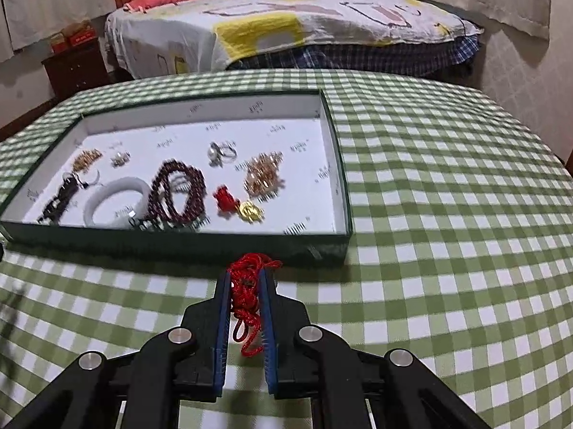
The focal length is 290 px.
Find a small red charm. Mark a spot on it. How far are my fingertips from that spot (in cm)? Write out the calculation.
Where the fingertips would meet: at (247, 286), depth ≈ 12.9 cm
Small red charm: at (226, 203), depth ≈ 22.7 cm
Ahead = object depth - fingertip depth = 22.7 - 12.9 = 9.8 cm
Right of the fingertips ≈ -1.5 cm
Down from the fingertips ≈ -3.8 cm
Straight-line distance = √(ahead² + right² + down²) = √(9.8² + (-1.5)² + (-3.8)²) = 10.6 cm
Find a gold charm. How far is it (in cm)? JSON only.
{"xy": [250, 212], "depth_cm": 22.4}
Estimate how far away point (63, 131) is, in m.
0.329
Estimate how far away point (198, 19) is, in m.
0.626
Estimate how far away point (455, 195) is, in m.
0.217
